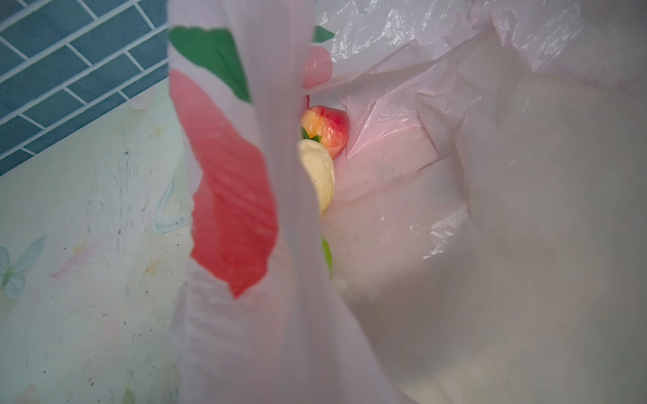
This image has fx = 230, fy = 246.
**depth of the spot at pixel column 144, row 16
(Unit: cm) A rough figure will do. Digits only.**
36

**Say which is more distant from the camera: the spot at pixel column 174, row 319 or the spot at pixel column 144, row 208.**
spot at pixel column 144, row 208

**how far the spot at pixel column 144, row 208 from the spot at pixel column 517, row 375
(Unit: cm) A rough figure will do. Digits only.**
43

**How far does the spot at pixel column 404, row 122 lie from the point of view of this shot in cm? A rough figure will do. Digits only.**
26

**In this picture, how far from the camera is the spot at pixel column 517, row 375 in cm? A rough figure will do. Digits only.**
17

